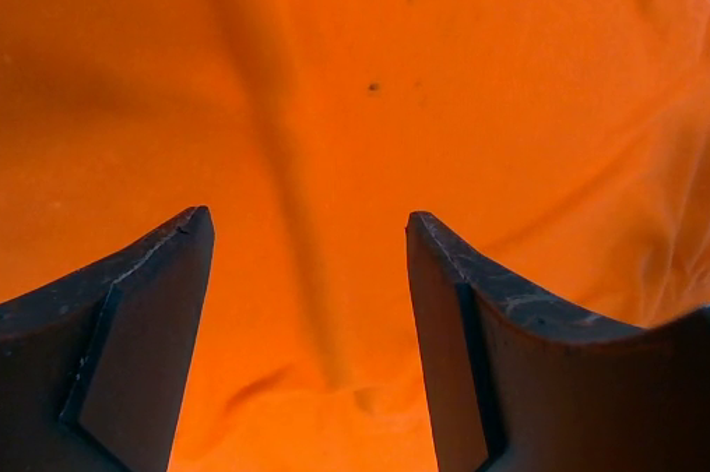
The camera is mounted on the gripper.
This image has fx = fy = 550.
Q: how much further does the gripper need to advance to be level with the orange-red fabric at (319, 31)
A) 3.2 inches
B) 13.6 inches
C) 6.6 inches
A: A) 3.2 inches
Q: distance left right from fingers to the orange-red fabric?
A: right 0.1 inches
